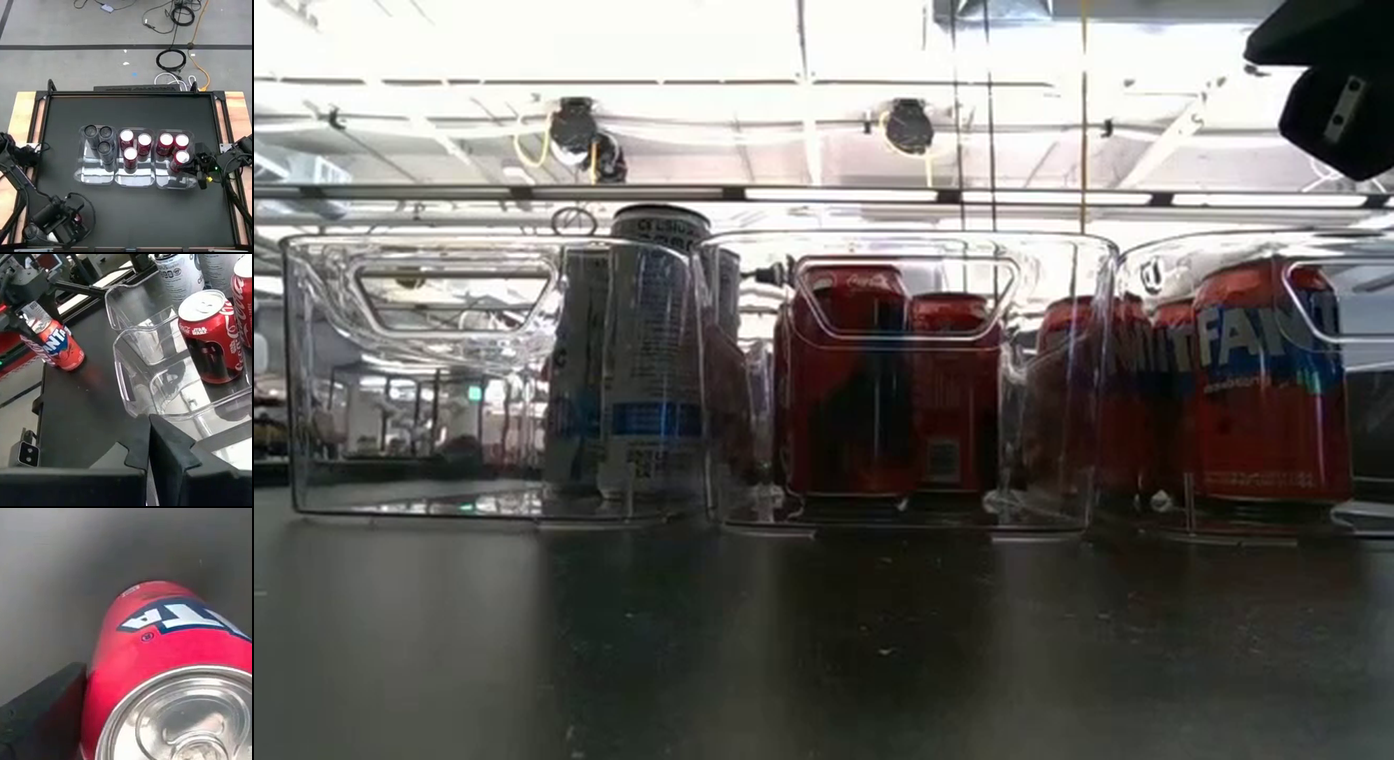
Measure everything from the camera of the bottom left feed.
The camera sees point [237, 669] at a depth of 77mm.
When point [34, 731] and point [122, 558] are compared by distance to the camera, the closer is point [34, 731].
The distance between the lens and point [65, 706] is 87mm.
In camera coordinates, the red soda can located at [180, 646] has a depth of 83mm.
From where the picture was taken, point [62, 508] is about 183mm away.
The distance from the camera to point [222, 713] is 82mm.
